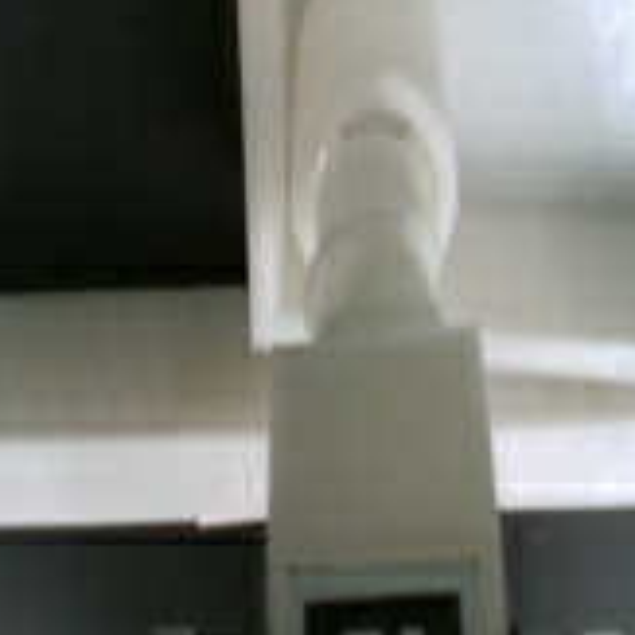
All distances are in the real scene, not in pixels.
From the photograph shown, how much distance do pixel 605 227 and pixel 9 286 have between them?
0.16 meters

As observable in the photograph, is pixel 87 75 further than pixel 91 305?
No

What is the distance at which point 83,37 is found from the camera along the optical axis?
0.14m

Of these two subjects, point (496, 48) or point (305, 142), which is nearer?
point (305, 142)

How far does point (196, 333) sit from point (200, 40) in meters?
0.05

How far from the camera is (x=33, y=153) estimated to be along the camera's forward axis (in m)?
0.16

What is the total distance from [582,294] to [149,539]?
159 millimetres

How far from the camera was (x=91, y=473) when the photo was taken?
6.28 inches

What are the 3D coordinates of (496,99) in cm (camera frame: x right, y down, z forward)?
(4.2, -2.8, 14.2)

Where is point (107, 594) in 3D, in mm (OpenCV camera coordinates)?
(-83, 61, 244)

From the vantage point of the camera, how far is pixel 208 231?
0.17 metres

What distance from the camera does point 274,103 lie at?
0.365 ft

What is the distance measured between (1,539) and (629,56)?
22.4 cm

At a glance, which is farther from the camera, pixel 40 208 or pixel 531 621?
pixel 531 621

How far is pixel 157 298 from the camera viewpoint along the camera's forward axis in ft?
0.57

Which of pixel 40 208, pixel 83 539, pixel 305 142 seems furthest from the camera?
pixel 83 539

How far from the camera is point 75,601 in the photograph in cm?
24.8

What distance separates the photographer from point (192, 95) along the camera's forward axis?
5.82 inches

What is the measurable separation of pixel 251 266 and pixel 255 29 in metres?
0.04

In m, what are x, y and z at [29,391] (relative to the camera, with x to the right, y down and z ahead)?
(-0.075, 0.011, 0.163)

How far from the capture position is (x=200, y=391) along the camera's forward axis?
6.27 inches

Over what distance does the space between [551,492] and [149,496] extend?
0.10 m

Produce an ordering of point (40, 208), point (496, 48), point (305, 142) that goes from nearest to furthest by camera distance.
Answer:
point (305, 142) < point (496, 48) < point (40, 208)
